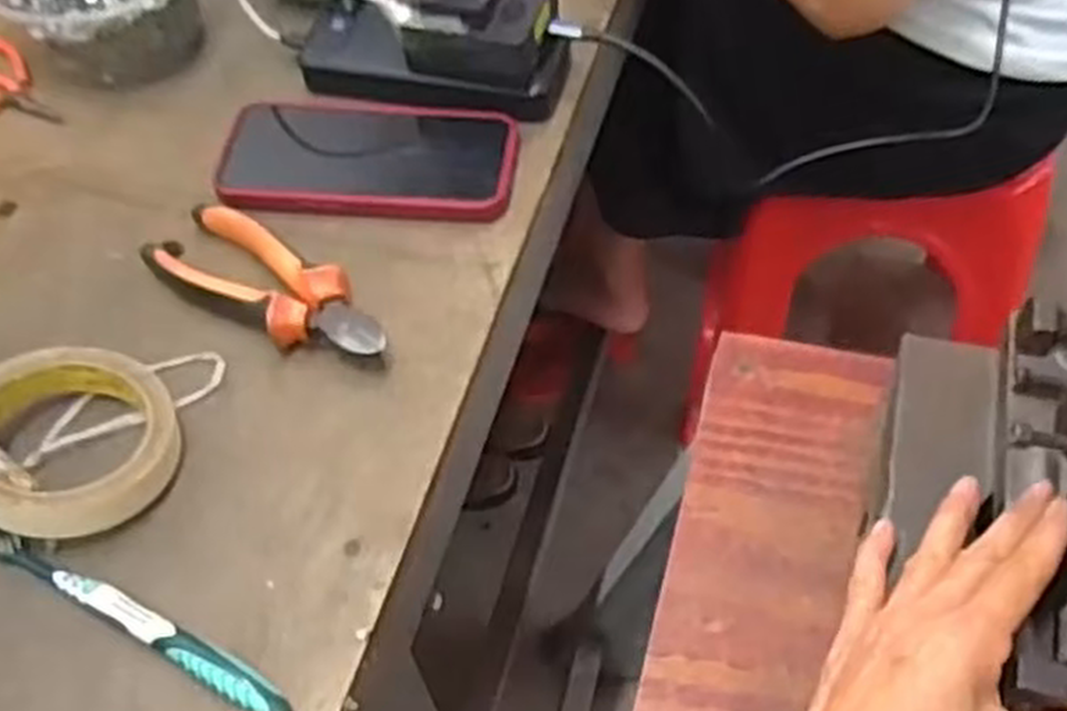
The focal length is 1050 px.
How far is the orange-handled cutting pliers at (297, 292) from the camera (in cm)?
55.6
